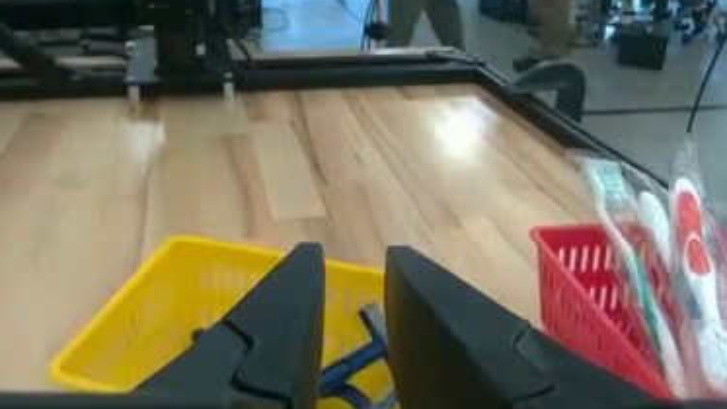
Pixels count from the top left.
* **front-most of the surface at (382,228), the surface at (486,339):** the surface at (486,339)
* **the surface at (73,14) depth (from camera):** 37.2 inches
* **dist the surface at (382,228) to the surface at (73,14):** 29.4 inches
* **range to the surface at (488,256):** 17.4 inches
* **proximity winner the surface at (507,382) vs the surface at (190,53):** the surface at (507,382)
